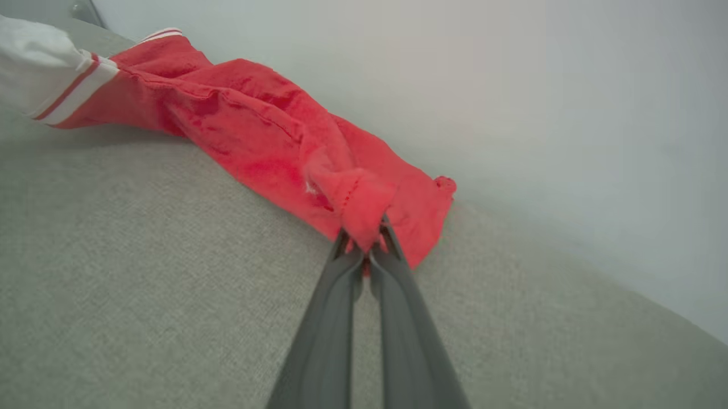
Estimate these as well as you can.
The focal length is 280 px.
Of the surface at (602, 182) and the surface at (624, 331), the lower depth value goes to the surface at (624, 331).
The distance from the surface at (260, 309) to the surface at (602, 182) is 40.8cm.
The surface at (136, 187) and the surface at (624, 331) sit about 44.0cm from each other.
